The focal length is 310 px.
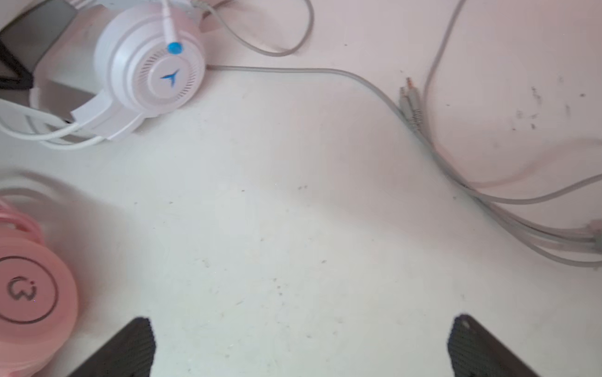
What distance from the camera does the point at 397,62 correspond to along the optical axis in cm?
30.6

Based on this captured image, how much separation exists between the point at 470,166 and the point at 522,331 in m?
0.121

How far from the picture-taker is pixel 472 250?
0.257 m

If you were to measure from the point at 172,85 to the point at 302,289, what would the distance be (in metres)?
0.207

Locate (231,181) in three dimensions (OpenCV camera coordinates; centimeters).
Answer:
(-6.6, -0.8, 29.8)

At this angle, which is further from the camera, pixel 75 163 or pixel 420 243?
pixel 75 163

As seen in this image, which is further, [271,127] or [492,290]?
[271,127]

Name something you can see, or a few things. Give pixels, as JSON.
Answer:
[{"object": "grey cord", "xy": [308, 69]}]

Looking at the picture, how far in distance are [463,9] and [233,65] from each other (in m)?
0.251

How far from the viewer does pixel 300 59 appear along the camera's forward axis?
1.054 feet

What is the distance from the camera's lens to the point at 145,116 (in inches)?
11.78

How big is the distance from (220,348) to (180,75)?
0.735 feet

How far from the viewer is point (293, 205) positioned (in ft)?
0.934

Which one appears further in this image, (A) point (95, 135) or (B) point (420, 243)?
(A) point (95, 135)

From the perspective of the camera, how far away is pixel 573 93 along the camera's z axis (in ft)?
0.906

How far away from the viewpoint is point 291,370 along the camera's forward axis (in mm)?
255

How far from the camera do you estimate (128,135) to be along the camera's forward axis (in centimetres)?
32.4

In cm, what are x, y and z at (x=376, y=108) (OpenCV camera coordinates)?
(7.3, -7.3, 29.7)
